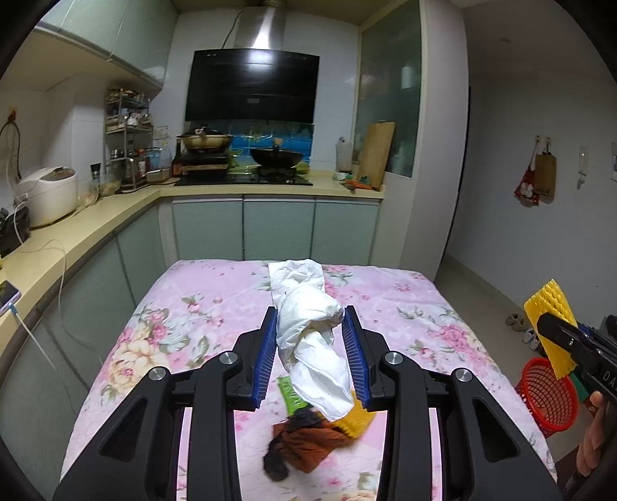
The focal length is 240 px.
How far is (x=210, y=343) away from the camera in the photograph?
1.080ft

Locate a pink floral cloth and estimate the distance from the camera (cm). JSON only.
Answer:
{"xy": [193, 320], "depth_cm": 36.4}

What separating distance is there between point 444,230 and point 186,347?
1.264 meters

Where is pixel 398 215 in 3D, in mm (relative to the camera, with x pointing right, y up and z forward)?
(457, 204, 1134)

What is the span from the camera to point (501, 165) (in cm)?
153.8

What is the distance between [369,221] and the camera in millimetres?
1315

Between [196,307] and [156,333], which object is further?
[196,307]

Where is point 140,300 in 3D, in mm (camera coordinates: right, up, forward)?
(-679, -178, 775)

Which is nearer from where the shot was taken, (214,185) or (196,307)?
(196,307)

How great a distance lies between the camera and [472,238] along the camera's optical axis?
2.023 meters

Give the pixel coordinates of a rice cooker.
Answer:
(48, 195)

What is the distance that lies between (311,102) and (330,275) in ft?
4.347

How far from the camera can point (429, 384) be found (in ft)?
0.220

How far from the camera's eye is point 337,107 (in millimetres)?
1481

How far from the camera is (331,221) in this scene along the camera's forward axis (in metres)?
1.261

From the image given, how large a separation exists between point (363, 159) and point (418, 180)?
0.503m

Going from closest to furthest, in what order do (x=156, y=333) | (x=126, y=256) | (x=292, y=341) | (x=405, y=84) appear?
1. (x=292, y=341)
2. (x=156, y=333)
3. (x=126, y=256)
4. (x=405, y=84)

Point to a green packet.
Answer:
(291,391)

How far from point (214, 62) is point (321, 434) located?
176.7cm

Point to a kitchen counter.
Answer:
(77, 220)

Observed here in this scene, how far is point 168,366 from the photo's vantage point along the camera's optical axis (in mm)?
273

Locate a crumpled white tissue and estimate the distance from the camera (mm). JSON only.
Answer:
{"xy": [312, 332], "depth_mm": 109}
